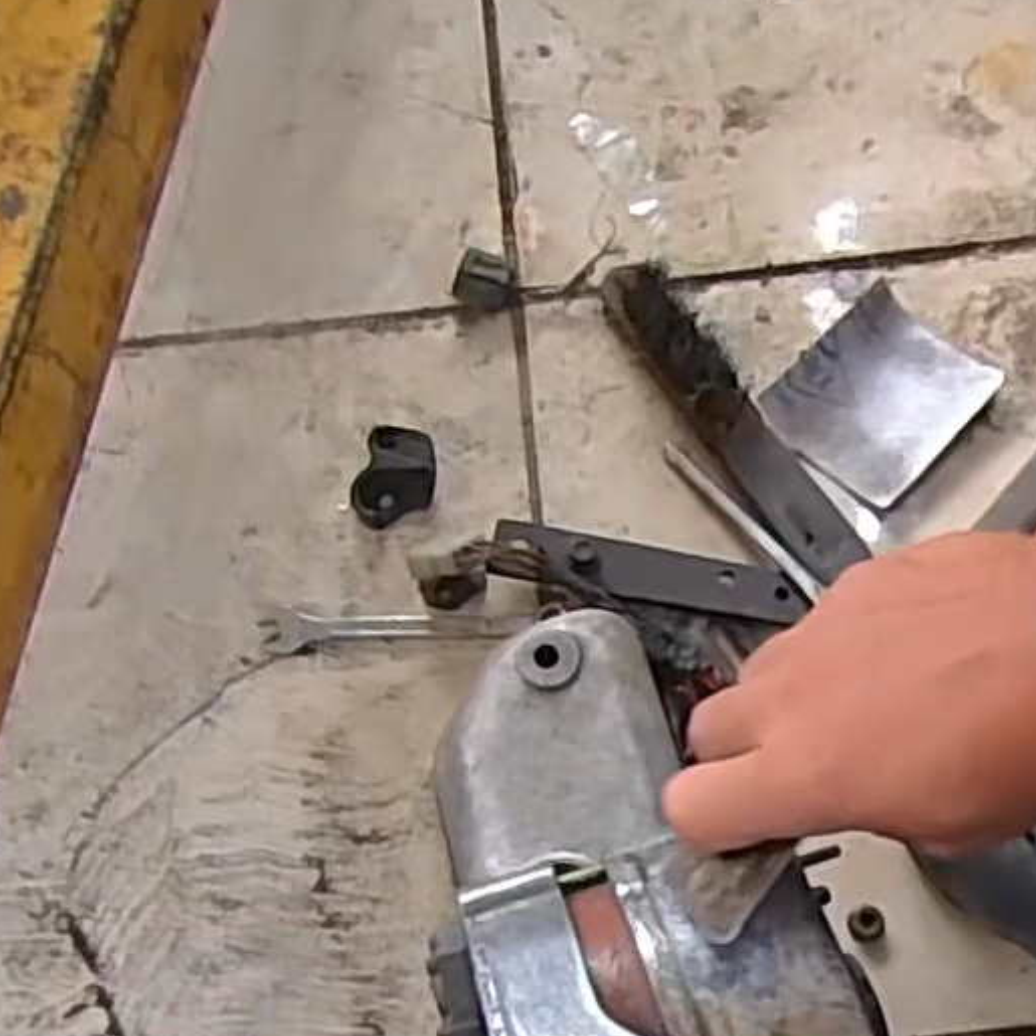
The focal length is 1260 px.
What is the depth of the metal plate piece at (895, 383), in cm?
65.9
